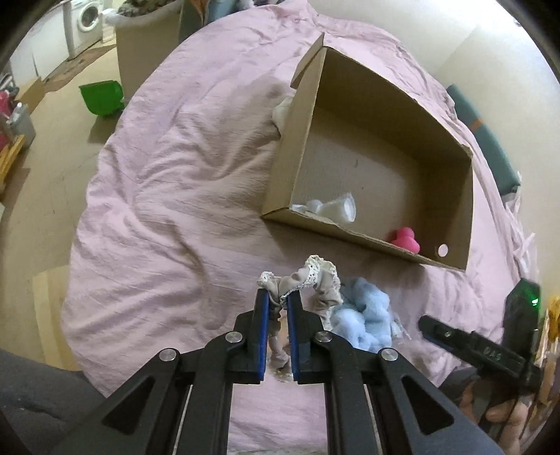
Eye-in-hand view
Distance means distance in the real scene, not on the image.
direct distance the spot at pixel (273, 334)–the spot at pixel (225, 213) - 13.7 cm
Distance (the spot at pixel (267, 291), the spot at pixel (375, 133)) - 29.5 cm
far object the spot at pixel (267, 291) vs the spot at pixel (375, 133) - The spot at pixel (375, 133)
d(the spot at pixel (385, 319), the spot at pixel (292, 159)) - 16.6 cm
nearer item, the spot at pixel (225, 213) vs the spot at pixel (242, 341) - The spot at pixel (242, 341)
